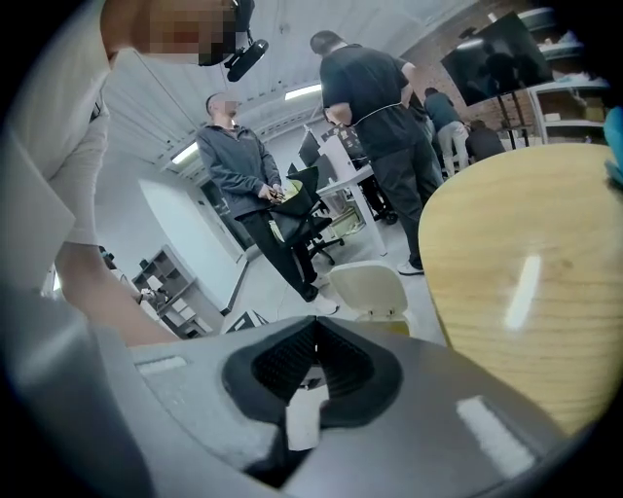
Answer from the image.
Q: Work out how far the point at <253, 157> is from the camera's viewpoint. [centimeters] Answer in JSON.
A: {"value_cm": 84.1}
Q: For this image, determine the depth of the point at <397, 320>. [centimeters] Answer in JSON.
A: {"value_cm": 37.4}
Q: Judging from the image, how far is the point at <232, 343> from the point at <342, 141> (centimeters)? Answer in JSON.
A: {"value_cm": 135.5}
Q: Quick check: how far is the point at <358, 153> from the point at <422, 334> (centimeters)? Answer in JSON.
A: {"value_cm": 132.8}
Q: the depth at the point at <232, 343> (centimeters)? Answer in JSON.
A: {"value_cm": 6.1}
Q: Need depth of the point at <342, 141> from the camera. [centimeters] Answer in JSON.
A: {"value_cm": 104.7}
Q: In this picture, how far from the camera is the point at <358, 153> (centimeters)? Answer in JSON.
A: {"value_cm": 108.7}
